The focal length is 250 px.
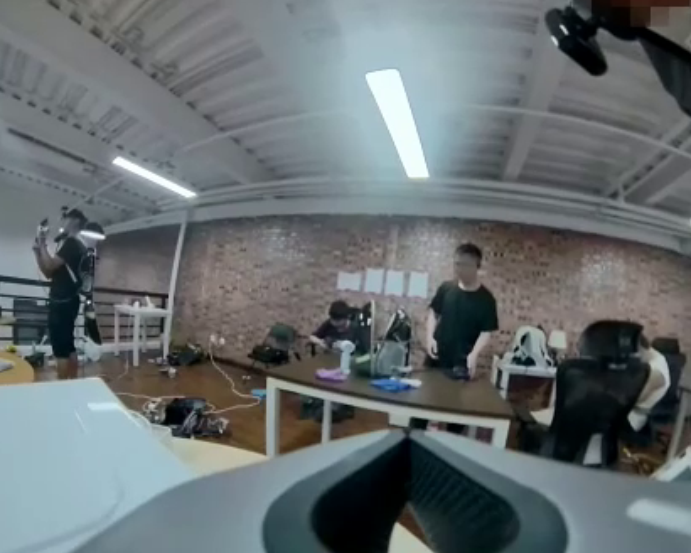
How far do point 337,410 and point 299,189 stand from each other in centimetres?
268.3

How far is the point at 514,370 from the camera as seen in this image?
186.1 cm

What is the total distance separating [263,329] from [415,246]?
2.30 m

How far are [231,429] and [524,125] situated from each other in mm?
3392

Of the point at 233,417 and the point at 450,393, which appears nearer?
the point at 450,393

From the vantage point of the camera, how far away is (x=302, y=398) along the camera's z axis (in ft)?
8.66

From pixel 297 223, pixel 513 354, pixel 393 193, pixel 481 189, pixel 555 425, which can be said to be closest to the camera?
pixel 555 425

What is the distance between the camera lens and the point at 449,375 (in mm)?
1398

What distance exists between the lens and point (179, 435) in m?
1.52

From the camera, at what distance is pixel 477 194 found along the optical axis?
2479 millimetres

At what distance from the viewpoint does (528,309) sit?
2.40 m

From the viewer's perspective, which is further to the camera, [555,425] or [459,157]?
[459,157]

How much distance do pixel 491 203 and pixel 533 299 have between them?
125.4 centimetres

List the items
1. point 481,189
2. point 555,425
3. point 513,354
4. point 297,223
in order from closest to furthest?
point 555,425, point 513,354, point 481,189, point 297,223

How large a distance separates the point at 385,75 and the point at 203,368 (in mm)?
3737

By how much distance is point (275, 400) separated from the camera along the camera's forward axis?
3.894 ft

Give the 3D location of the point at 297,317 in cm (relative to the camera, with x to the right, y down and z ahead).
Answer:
(-63.2, 52.7, 334.1)

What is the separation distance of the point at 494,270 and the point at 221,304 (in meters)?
3.84

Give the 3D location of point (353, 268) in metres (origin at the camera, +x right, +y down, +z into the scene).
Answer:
(0.091, -0.097, 3.188)

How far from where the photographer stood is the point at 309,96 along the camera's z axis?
2102 millimetres

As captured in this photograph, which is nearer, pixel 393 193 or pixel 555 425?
pixel 555 425

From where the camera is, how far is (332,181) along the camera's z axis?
291.9 cm

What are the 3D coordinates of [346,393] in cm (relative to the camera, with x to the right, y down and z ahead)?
(-0.9, 50.2, 103.8)
